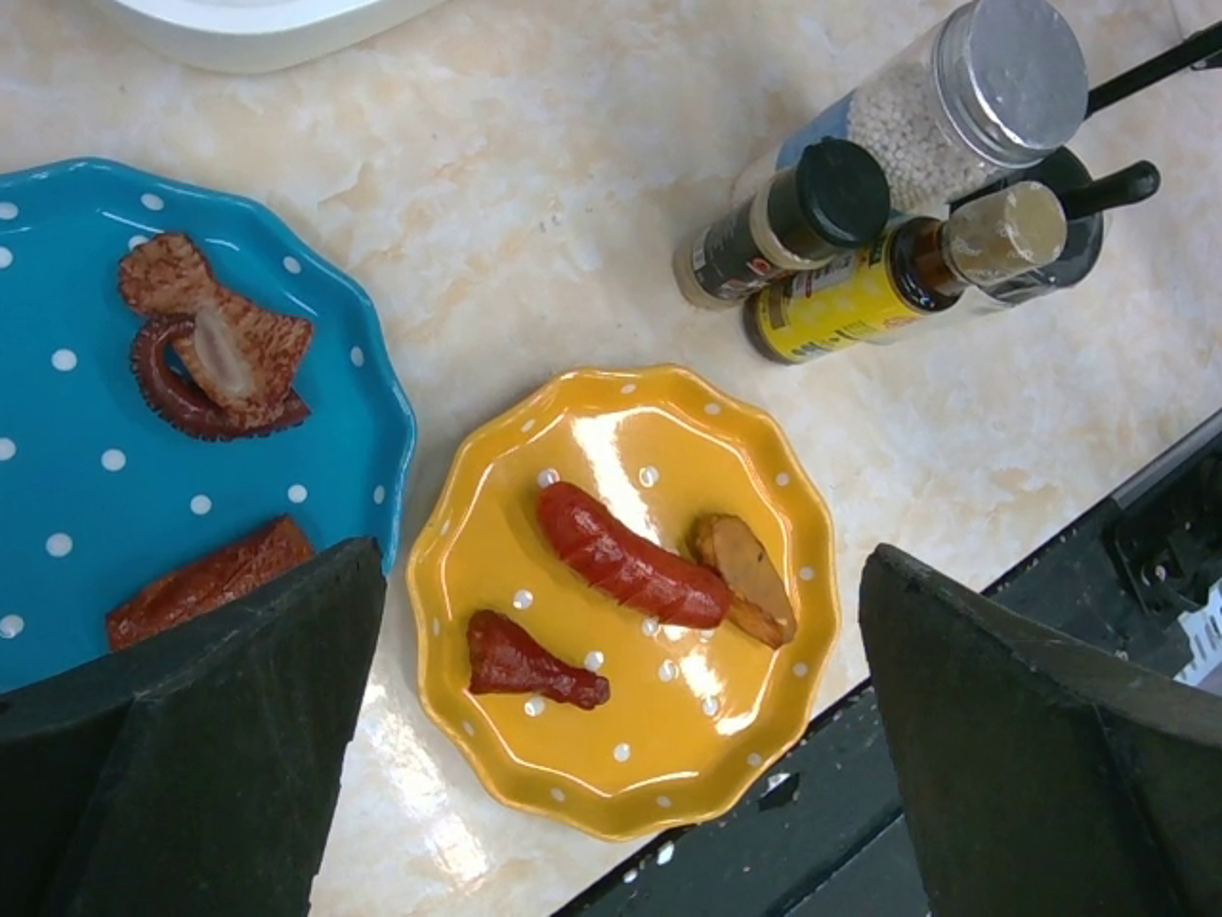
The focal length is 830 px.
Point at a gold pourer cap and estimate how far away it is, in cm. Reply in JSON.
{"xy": [1007, 228], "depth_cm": 26.2}
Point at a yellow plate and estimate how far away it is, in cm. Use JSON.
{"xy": [642, 765], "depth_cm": 35.5}
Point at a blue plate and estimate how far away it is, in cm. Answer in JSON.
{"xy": [0, 495], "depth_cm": 27.5}
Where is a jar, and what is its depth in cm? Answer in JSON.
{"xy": [972, 104], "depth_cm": 26.9}
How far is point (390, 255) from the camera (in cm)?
33.9
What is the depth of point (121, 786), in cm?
7.2
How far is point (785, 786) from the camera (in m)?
0.389
